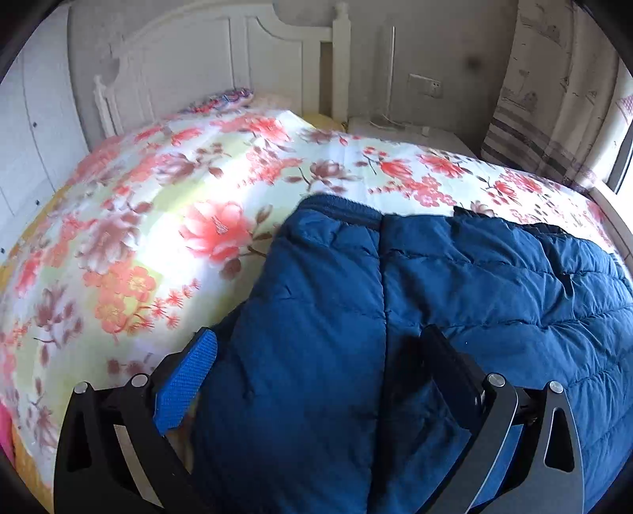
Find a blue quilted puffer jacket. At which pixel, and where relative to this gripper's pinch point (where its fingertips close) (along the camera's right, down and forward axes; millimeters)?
(455,301), offset (76, -13, -12)

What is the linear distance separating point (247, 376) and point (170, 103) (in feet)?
4.596

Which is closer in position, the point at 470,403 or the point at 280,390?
the point at 470,403

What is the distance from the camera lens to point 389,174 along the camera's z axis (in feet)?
0.999

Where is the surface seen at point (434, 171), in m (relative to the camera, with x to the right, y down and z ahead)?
(0.176, -0.136, 0.320)

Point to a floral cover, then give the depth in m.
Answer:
(166, 222), 0.192 m

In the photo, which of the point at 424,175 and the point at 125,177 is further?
the point at 424,175

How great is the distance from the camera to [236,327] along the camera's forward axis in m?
0.117

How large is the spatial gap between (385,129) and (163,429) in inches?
40.32

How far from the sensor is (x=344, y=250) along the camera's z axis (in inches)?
5.84

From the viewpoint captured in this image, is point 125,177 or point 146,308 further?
point 125,177

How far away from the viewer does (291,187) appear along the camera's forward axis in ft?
0.920

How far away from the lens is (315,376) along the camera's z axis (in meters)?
0.100

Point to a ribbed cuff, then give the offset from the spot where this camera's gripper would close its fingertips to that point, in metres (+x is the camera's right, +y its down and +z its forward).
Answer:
[340,206], offset (0.017, -0.076, 0.048)

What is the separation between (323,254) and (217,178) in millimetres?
176

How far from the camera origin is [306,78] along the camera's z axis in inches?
32.41

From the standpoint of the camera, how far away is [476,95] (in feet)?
2.444

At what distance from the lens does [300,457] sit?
77 millimetres

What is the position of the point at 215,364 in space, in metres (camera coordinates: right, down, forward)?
(-0.051, 0.051, 0.107)

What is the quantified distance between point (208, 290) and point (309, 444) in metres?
0.145
